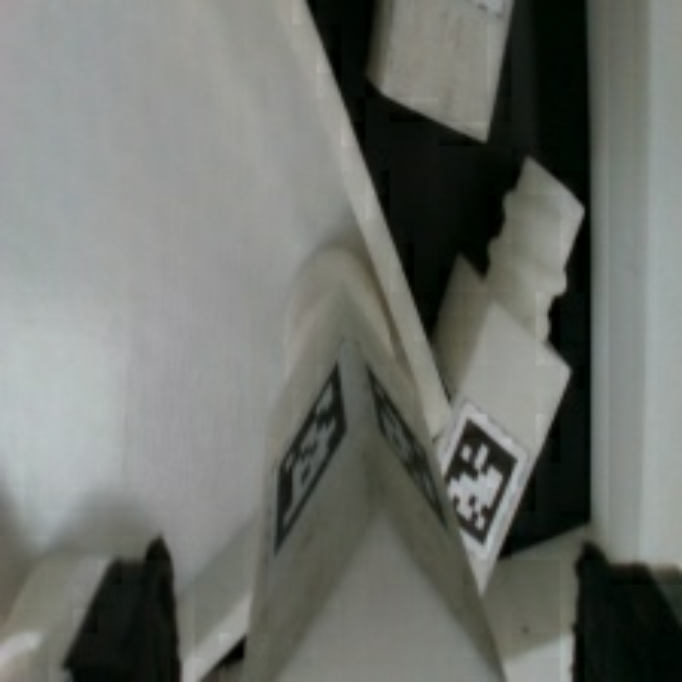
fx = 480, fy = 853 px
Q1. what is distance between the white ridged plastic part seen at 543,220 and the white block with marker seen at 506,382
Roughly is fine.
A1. about 3 centimeters

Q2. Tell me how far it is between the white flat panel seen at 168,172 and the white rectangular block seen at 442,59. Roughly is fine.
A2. about 8 centimeters

